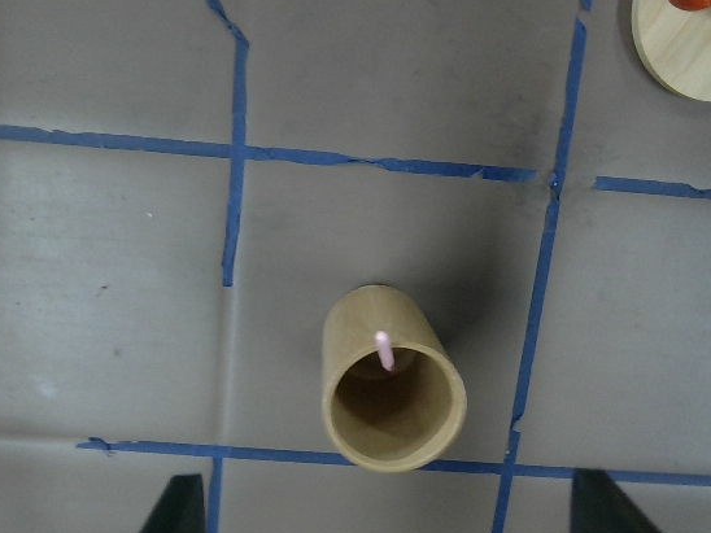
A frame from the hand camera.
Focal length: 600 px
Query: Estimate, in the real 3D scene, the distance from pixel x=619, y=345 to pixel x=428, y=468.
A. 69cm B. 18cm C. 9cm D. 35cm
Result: B.
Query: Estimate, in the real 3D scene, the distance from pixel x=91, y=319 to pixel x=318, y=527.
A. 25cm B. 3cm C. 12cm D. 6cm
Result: A.
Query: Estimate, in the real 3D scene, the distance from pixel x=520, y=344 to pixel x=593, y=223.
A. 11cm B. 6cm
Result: A.
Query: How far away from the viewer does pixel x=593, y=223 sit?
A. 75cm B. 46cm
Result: B.
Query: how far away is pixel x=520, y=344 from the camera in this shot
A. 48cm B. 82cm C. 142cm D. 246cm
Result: A.
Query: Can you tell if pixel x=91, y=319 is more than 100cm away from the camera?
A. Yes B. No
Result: B.
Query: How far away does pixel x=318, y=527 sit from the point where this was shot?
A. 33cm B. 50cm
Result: B.
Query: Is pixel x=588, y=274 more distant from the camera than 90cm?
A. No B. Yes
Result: A.
